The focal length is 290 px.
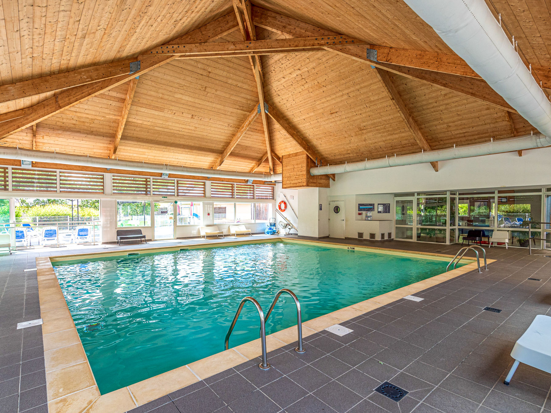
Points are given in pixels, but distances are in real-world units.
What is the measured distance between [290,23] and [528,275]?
771 centimetres

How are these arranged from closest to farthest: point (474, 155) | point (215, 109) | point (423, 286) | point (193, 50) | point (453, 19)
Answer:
point (453, 19) < point (423, 286) < point (193, 50) < point (474, 155) < point (215, 109)

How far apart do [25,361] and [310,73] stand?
9.30 meters

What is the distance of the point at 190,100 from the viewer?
9.84m

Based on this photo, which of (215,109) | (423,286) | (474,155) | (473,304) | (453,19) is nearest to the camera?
(453,19)

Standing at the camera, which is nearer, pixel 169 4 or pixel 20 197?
pixel 169 4

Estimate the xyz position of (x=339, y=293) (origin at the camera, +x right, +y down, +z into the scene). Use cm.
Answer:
(123, 169, 551)

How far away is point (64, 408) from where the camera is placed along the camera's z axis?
1.87m

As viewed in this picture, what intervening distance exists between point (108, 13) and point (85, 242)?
9230 millimetres

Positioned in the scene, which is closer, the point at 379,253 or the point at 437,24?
the point at 437,24

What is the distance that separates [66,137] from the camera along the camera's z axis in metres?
9.48

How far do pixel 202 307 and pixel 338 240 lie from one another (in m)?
9.06

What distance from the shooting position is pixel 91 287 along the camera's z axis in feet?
18.4

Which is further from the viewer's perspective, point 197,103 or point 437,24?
point 197,103

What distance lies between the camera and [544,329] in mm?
2468

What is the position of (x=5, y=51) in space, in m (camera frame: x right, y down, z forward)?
(-4.15, -2.37, 4.37)

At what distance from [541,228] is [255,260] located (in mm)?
9125

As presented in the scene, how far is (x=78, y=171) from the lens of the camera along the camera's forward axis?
34.5ft

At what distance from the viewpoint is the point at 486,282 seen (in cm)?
540

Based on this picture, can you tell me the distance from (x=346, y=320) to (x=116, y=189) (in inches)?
433

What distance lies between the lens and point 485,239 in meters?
10.6

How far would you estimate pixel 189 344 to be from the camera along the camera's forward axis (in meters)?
3.49

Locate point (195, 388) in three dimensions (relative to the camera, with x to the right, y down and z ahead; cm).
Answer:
(-60, 137, 208)
